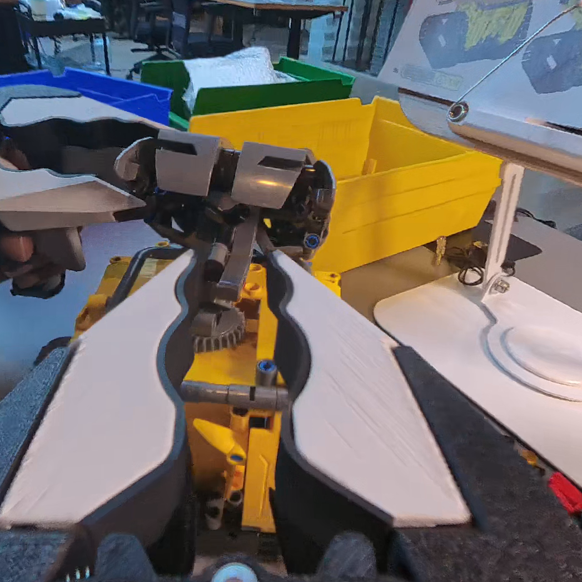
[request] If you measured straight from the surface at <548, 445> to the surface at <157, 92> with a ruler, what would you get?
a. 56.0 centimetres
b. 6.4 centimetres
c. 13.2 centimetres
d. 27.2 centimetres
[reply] a
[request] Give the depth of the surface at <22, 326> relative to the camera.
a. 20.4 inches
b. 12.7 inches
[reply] b
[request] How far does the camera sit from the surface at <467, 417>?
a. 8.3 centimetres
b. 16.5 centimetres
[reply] a
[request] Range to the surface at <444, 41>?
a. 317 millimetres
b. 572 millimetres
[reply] a
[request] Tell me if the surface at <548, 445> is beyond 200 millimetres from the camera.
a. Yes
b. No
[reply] a
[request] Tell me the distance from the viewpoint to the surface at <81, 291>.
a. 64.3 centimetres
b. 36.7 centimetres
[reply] b
